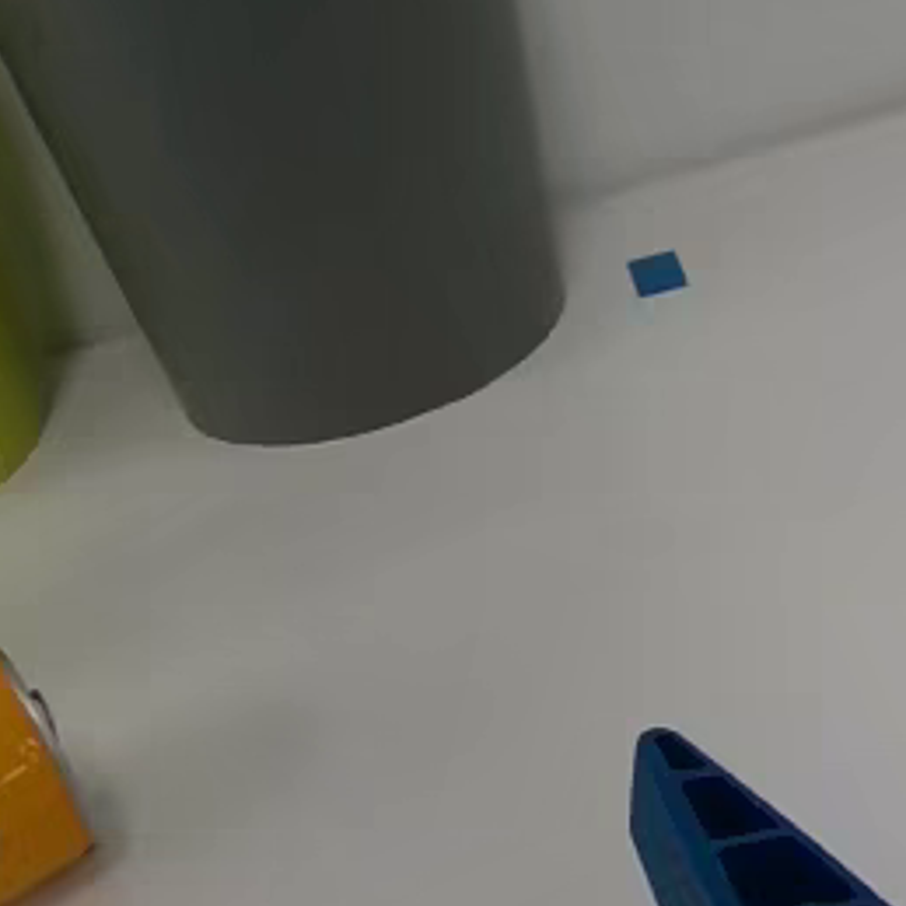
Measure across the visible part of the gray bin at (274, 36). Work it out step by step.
Actual size ≈ 16.2 cm
Opposite edges: (58, 156), (513, 4)
Apparent size = √((513 - 58)² + (156 - 4)²) = 480 px
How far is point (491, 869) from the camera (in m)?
0.28
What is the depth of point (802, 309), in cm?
46.1
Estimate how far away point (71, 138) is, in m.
0.46
